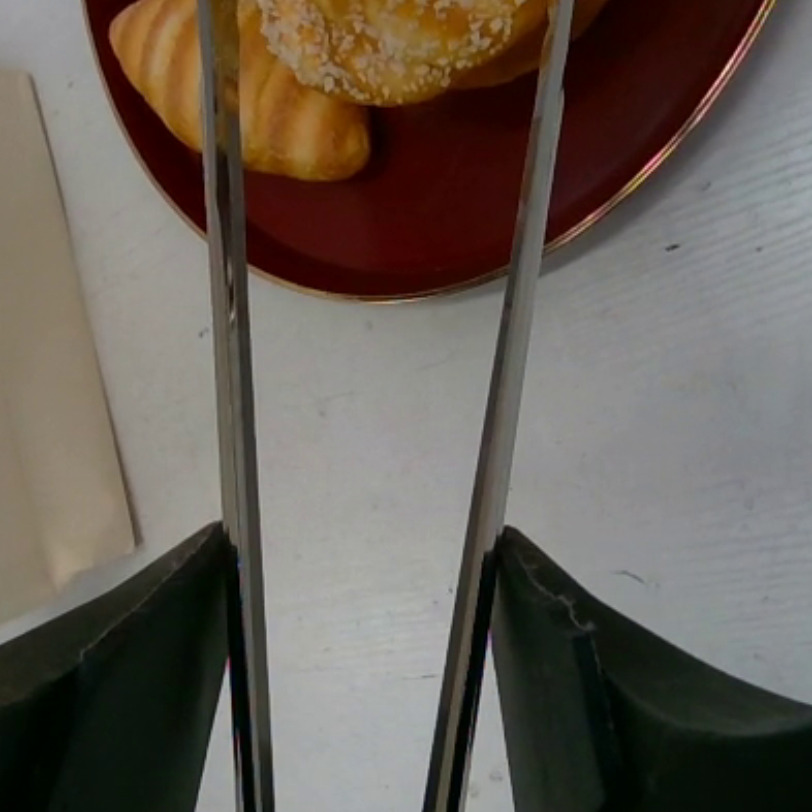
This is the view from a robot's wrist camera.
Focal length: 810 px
For alignment with the ridged golden croissant at (x=302, y=133), what lateral step should the arm take?

3.0 cm left

How far do the arm's fingertips sit from the dark red plate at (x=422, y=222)?

Roughly 20.0 cm

Please tell me the depth of the ridged golden croissant at (x=302, y=133) as seen from the camera.

Roughly 30.2 cm

